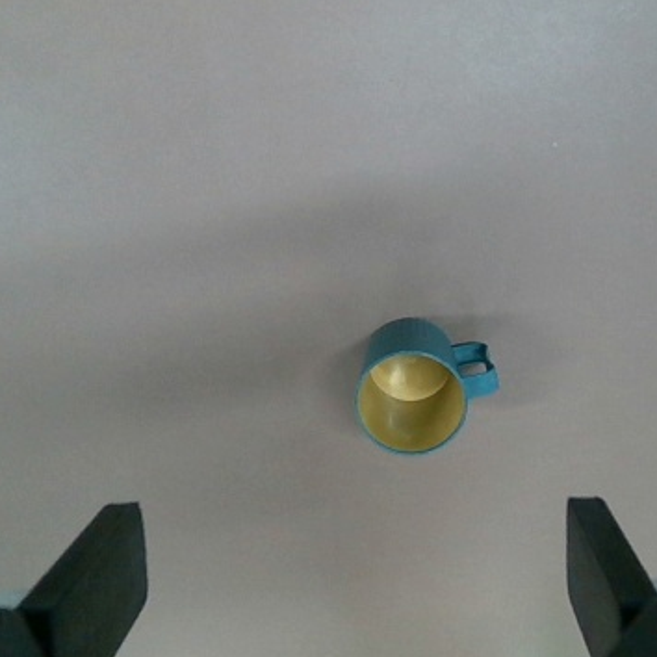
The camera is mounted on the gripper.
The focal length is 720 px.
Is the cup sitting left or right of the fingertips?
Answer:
Right
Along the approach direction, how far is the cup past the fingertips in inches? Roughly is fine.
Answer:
17in
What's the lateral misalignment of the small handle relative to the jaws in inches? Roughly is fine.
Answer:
3in to the right
